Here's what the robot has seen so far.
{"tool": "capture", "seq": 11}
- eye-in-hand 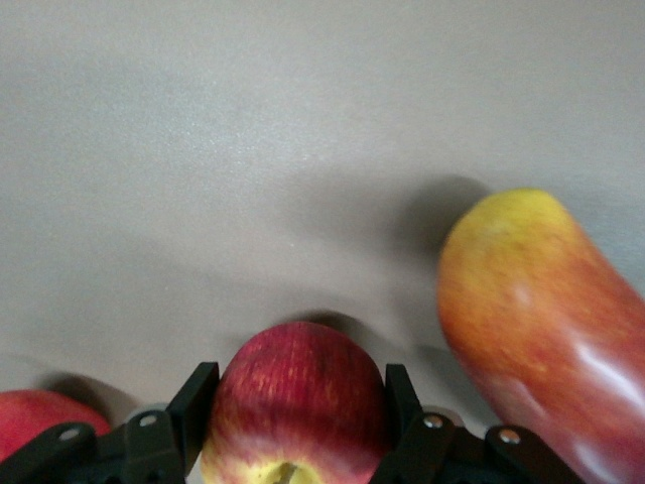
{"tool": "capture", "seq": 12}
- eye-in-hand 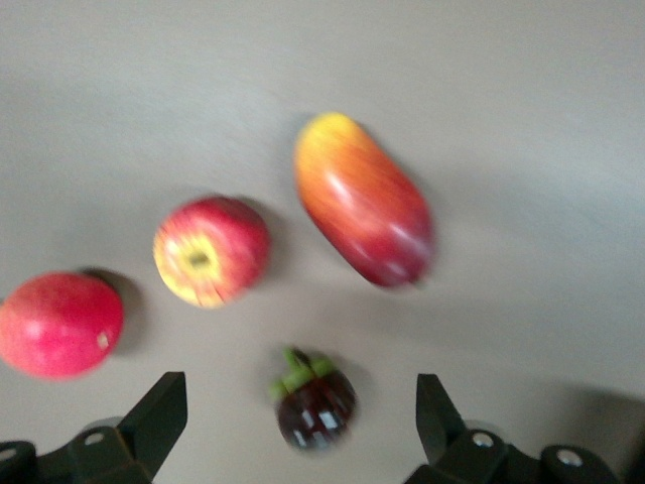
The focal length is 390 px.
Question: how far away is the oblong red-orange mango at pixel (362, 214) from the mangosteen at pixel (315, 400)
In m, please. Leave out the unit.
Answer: 0.135

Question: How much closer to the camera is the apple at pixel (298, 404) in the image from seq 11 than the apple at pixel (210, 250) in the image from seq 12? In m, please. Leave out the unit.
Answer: 0.115

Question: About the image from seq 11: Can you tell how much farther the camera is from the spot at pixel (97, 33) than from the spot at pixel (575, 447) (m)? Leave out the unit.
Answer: 0.049

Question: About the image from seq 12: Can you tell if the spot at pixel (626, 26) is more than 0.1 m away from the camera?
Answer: yep

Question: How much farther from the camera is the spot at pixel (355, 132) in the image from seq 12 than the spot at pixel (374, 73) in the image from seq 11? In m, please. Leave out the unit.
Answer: 0.075

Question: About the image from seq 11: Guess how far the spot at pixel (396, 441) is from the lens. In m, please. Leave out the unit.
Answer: 0.120

